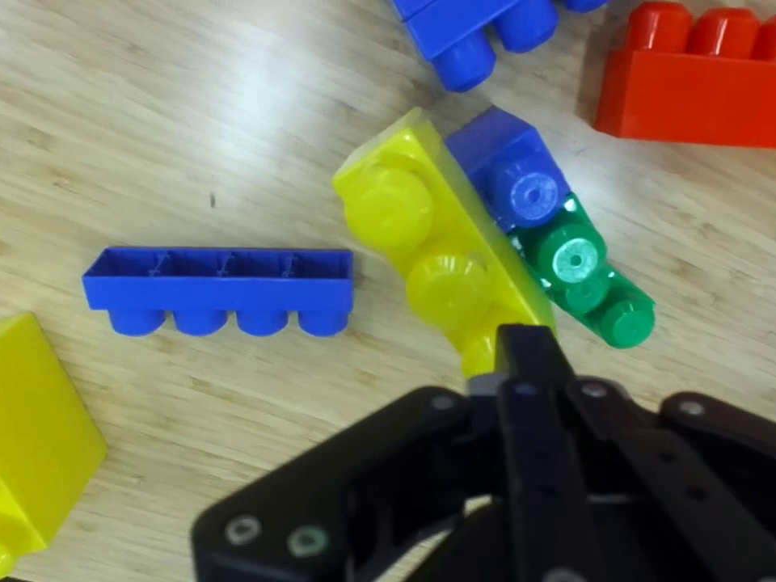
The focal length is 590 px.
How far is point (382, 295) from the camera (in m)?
0.332
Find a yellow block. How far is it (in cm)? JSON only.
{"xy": [6, 445], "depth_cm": 27.8}
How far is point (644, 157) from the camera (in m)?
0.308
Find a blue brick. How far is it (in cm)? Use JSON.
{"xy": [200, 284], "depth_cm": 30.0}
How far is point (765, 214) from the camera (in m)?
0.325
